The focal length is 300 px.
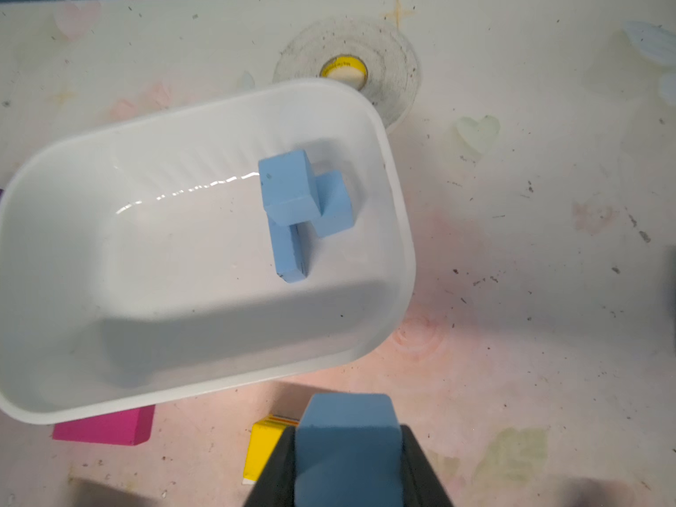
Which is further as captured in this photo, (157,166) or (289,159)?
(157,166)

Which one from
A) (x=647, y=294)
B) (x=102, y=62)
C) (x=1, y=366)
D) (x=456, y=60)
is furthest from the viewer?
(x=102, y=62)

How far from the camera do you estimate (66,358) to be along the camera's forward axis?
194mm

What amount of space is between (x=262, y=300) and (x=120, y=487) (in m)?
0.15

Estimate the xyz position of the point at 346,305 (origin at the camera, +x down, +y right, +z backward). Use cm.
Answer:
(3.6, 0.6, -21.5)

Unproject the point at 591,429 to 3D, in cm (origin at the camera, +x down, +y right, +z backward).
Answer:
(10.2, 15.8, -17.9)

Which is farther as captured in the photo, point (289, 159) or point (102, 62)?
point (102, 62)

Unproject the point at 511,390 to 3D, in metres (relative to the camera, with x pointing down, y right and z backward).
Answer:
(0.083, 0.113, -0.190)

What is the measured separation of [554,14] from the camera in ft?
0.89

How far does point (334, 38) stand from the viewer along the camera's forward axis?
0.29m

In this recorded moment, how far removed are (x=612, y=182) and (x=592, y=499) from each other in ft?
0.66

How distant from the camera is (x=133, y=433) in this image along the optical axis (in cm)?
19.1

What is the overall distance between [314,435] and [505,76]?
0.30 metres

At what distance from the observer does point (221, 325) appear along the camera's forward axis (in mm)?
219

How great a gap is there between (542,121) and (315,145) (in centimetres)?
18.3

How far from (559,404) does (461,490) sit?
81 mm

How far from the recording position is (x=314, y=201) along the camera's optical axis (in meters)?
0.19

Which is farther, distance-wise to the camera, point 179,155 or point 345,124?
point 179,155

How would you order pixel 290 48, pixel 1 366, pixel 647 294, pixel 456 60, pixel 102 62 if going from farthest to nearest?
pixel 102 62 → pixel 290 48 → pixel 456 60 → pixel 647 294 → pixel 1 366

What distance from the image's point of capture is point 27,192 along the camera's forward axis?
198 mm

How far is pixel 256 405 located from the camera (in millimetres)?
202

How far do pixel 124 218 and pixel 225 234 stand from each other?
0.09 m

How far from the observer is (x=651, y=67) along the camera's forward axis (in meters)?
0.25
